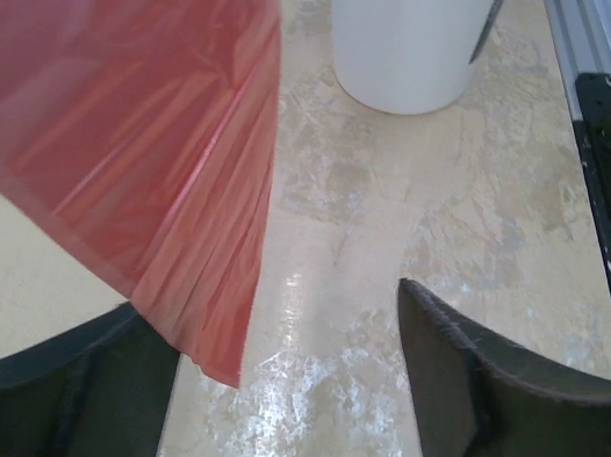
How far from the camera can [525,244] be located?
40.7 cm

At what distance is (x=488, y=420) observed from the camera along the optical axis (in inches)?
3.02

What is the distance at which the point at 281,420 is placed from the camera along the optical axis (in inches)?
13.28

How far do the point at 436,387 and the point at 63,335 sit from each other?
83 millimetres

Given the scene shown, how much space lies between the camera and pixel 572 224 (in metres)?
0.41

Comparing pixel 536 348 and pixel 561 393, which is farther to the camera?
pixel 536 348

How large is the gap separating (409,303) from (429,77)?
0.36 meters

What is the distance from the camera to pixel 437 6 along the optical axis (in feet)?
1.21

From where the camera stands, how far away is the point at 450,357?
3.80 inches

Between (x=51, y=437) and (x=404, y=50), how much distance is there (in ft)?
1.37

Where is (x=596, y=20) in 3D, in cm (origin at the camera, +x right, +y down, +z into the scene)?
(37.6, -26.9, 56.1)

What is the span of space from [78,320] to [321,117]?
0.31 metres

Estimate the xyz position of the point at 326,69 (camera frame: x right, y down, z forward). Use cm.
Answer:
(2.6, -19.0, 53.3)

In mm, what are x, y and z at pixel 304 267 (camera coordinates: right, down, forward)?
(0, 34, 401)

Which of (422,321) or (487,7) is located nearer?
(422,321)

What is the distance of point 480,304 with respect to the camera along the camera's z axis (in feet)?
1.24

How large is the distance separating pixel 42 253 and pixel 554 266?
0.46 meters

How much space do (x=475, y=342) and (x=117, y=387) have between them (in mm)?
77

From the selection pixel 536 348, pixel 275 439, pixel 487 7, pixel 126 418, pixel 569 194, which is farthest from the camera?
pixel 569 194

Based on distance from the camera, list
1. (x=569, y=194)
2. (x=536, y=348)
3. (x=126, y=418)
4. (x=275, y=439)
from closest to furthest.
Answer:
(x=126, y=418), (x=275, y=439), (x=536, y=348), (x=569, y=194)

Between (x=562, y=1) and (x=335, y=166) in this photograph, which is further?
(x=562, y=1)

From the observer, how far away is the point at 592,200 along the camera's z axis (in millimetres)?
426

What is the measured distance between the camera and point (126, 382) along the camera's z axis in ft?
0.34
